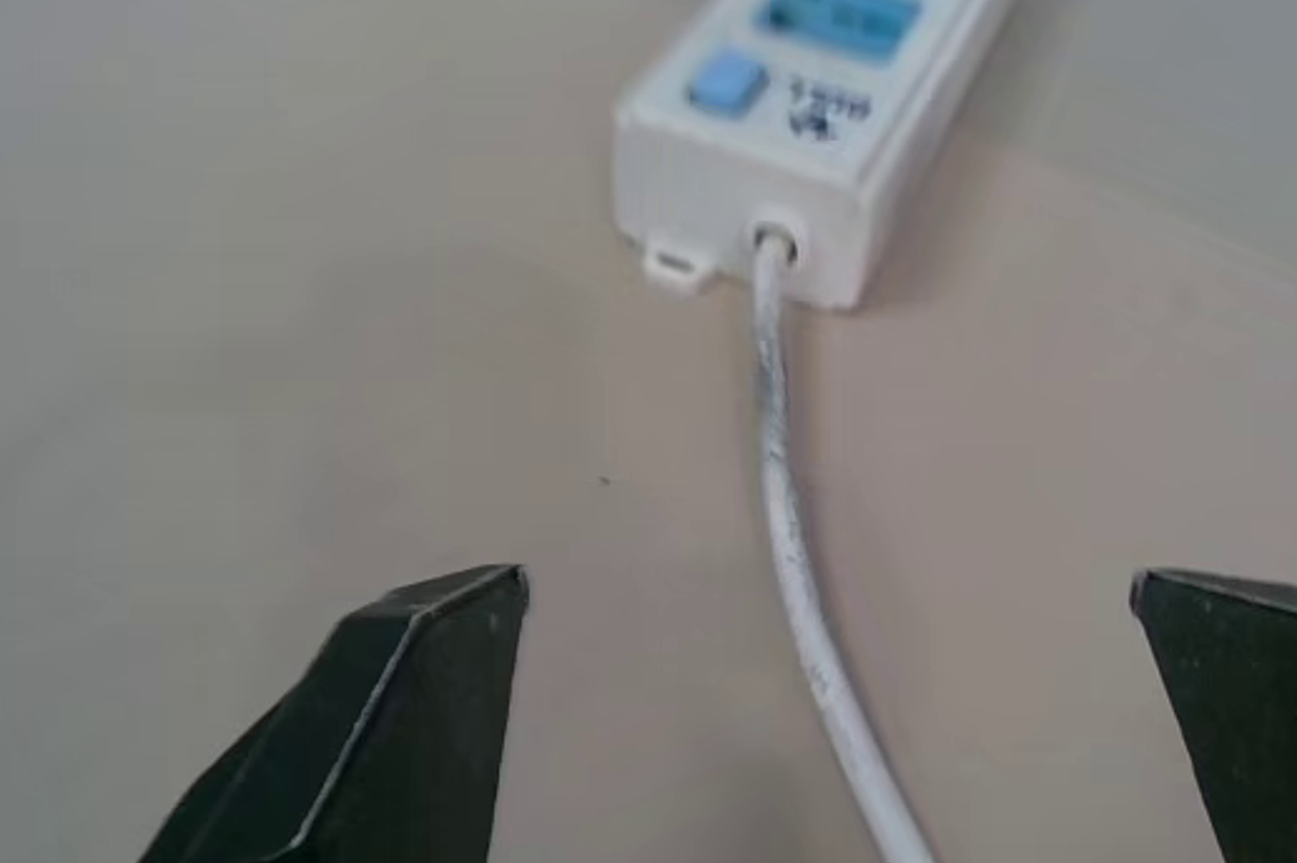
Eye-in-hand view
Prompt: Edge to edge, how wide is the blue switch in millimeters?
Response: approx. 14 millimetres

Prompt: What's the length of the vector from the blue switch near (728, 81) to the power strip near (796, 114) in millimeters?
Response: approx. 16 millimetres

